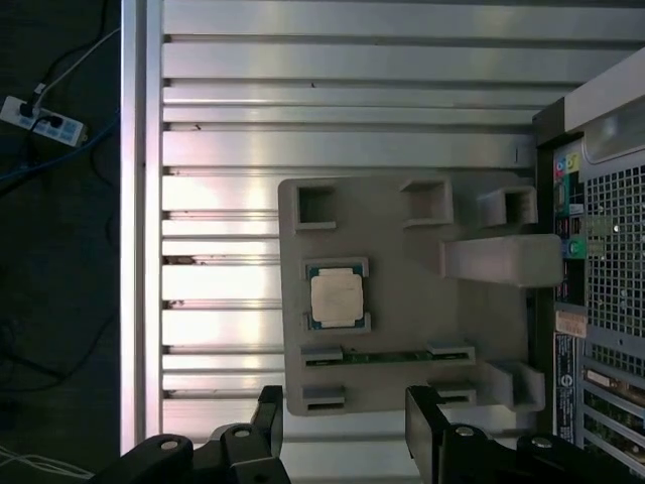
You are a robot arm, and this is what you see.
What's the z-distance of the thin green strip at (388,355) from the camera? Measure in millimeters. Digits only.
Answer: 346
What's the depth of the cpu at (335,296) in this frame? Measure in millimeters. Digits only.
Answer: 334
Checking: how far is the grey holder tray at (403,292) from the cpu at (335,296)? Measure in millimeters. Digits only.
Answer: 63
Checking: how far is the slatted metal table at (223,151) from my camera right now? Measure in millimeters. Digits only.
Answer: 354
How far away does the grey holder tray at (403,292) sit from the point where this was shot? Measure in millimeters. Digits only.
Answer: 350
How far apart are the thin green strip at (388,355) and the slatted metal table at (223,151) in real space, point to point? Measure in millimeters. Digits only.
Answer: 230
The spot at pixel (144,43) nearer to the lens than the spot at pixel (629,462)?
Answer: No.
